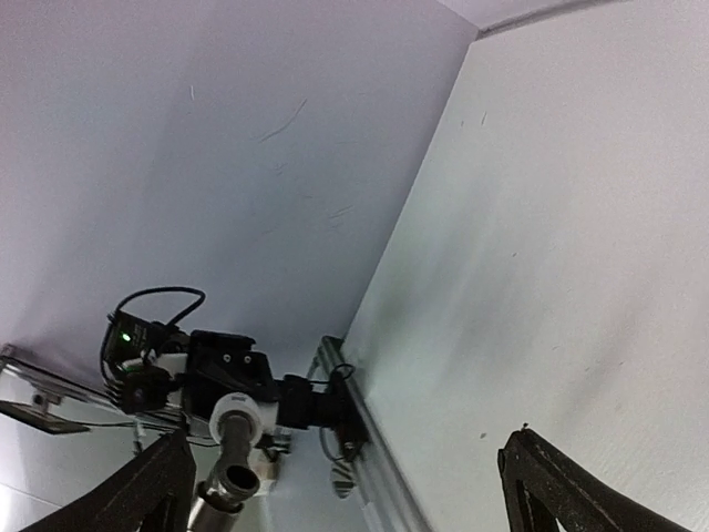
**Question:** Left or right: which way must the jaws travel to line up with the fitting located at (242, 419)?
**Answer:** left

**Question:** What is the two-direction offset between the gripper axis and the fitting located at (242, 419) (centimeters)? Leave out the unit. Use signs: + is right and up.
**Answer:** [-7.6, -11.9]

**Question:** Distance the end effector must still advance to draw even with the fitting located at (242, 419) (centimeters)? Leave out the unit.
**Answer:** 11.3

